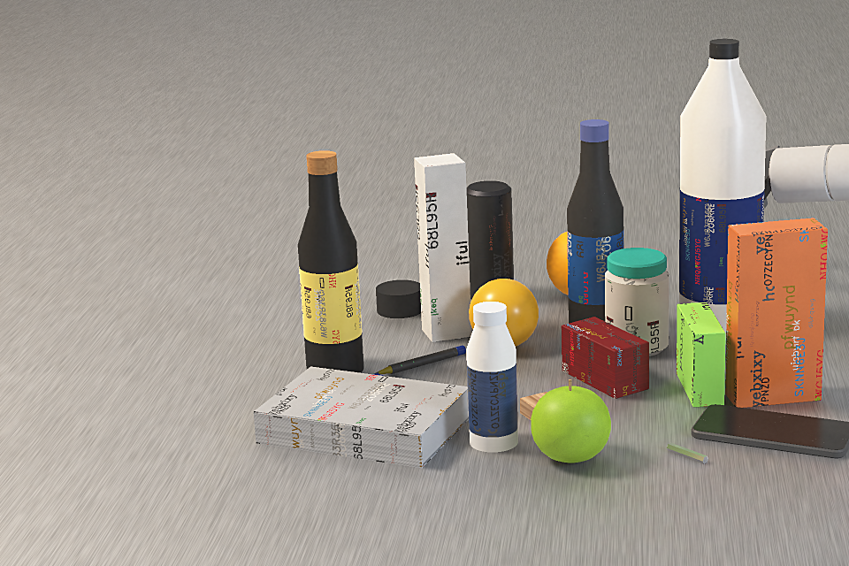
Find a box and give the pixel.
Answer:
(776, 312)

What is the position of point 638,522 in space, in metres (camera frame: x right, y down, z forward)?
(0.179, 0.200, 1.401)

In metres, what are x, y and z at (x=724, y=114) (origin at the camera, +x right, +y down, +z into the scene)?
(0.305, -0.171, 1.708)

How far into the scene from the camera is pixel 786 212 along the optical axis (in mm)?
2200

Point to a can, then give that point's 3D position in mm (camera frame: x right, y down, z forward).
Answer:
(489, 233), at (73, -56, 1883)

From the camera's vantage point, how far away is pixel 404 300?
1879 millimetres

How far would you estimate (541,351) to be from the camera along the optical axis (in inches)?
69.81

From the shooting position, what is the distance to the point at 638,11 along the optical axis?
3.621 m

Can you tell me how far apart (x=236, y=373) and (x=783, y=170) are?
64.1cm

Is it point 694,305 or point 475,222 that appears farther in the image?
point 475,222

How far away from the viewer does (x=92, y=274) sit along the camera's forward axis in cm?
208.0

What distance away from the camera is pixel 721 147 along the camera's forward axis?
1713 mm

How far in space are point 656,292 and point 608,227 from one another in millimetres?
89

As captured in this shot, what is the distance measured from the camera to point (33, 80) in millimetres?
3199

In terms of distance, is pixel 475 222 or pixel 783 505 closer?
pixel 783 505

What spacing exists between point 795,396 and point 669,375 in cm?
13.7

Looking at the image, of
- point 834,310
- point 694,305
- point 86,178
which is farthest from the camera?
point 86,178

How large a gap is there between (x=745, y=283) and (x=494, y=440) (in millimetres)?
279

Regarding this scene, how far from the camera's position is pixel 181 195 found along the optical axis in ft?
7.886
